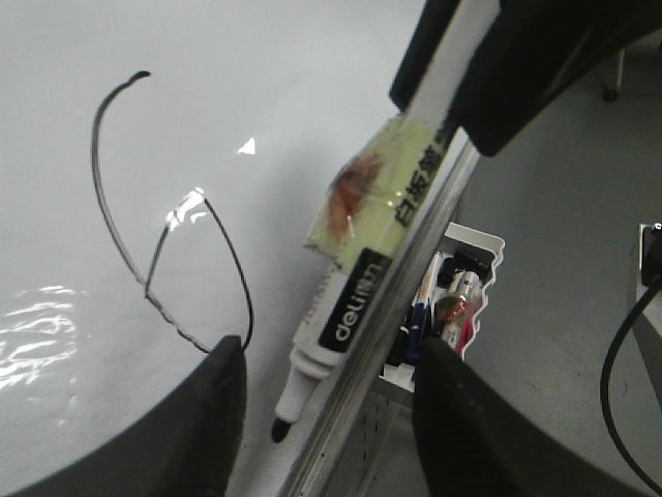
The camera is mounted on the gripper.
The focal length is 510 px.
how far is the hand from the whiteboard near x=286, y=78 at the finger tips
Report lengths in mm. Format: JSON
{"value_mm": 201}
